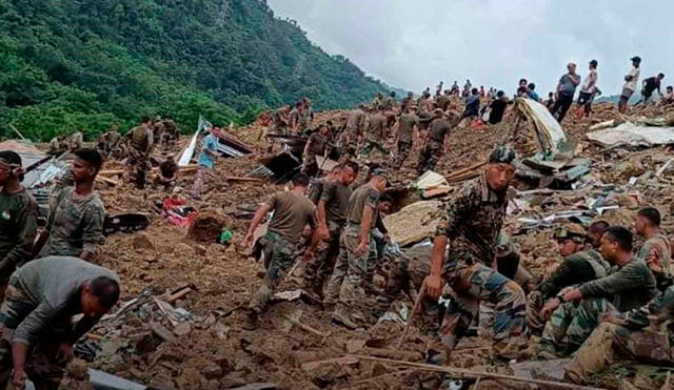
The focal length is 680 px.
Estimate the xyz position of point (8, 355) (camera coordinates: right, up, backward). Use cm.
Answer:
(-172, -84, -356)

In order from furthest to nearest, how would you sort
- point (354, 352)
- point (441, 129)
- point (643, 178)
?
1. point (441, 129)
2. point (643, 178)
3. point (354, 352)

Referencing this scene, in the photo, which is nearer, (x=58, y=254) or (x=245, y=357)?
(x=58, y=254)

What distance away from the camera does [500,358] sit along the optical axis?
483 cm

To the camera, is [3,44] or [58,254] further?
[3,44]

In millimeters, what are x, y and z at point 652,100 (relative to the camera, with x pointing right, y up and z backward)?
(9393, 2823, -20281)

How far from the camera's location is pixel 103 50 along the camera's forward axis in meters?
53.4

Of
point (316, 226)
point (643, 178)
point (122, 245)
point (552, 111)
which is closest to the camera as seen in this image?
point (316, 226)

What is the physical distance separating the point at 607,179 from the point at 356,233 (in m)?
6.94

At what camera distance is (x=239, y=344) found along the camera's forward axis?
598 cm

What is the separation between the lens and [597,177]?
1230 cm

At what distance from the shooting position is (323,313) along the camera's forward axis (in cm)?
721

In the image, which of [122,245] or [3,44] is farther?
[3,44]

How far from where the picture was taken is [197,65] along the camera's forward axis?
64562 mm

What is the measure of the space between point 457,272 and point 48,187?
28.1 ft

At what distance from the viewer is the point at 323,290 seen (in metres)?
7.69

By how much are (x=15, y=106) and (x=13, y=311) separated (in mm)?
38605

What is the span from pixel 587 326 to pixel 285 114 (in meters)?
18.4

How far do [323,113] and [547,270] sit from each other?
83.2 feet

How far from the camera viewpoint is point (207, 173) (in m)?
17.6

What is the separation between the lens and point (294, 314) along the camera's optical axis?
689 cm

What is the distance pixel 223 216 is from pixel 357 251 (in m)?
6.06

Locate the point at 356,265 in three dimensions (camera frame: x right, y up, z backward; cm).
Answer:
(20, -72, -691)
